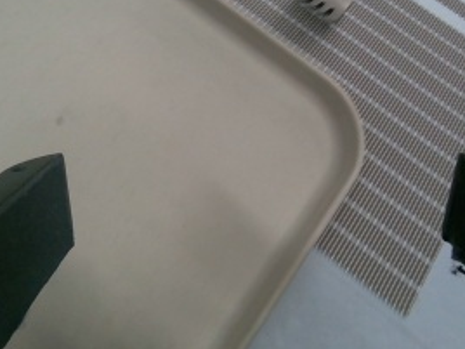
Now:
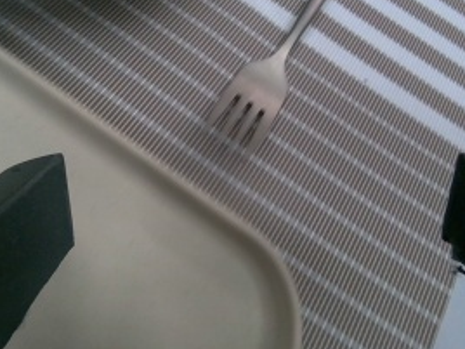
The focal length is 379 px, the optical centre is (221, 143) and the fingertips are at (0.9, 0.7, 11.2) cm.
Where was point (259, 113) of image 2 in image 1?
[328, 10]
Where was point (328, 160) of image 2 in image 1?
[385, 52]
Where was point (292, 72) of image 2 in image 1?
out of view
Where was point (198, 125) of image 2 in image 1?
[283, 16]
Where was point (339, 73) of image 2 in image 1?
out of view
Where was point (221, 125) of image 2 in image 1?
[300, 17]
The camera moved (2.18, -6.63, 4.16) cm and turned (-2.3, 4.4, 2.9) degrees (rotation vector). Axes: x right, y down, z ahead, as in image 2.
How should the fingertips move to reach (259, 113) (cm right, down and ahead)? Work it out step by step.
Match in image 1: (328, 10)
Lens distortion: small
Without the rotation = (328, 10) rotated by (2.3, -4.4, -2.9) degrees = (291, -9)
Disparity in y = -9 − 113 = -122 px
Pixels from centre = -9 − 143 = -152 px
Depth = (focal length × move down − pixels from centre × move ahead) / disparity = (379 × (-6.63) − (-152) × 4.16) / (-122) = (-2512.77 − (-632.32)) / (-122) = -1880.45 / (-122) = 15.4 cm
Right of the camera = (x − centre x) × depth / focal length = (259 − 221) × 15.4 / 379 = 1.5 cm
Down from the camera = (y − centre y) × depth / focal length = (113 − 143) × 15.4 / 379 = -1.2 cm
From the fingertips = (right, down, depth) − fingertips = (1.5, -1.2, 15.4) − (0.9, 0.7, 11.2) = (0.6, -1.9, 4.2) cm
Is that point where the fingertips would close? no
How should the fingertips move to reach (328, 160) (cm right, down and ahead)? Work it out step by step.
Match in image 1: (385, 52)
Lens distortion: small
Without the rotation = (385, 52) rotated by (2.3, -4.4, -2.9) degrees = (348, 31)
Disparity in y = 31 − 160 = -129 px
Pixels from centre = 31 − 143 = -112 px
Depth = (focal length × move down − pixels from centre × move ahead) / disparity = (379 × (-6.63) − (-112) × 4.16) / (-129) = (-2512.77 − (-465.92)) / (-129) = -2046.85 / (-129) = 15.9 cm
Right of the camera = (x − centre x) × depth / focal length = (328 − 221) × 15.9 / 379 = 4.5 cm
Down from the camera = (y − centre y) × depth / focal length = (160 − 143) × 15.9 / 379 = 0.7 cm
From the fingertips = (right, down, depth) − fingertips = (4.5, 0.7, 15.9) − (0.9, 0.7, 11.2) = (3.6, 0.0, 4.7) cm
Is that point where the fingertips would close? no
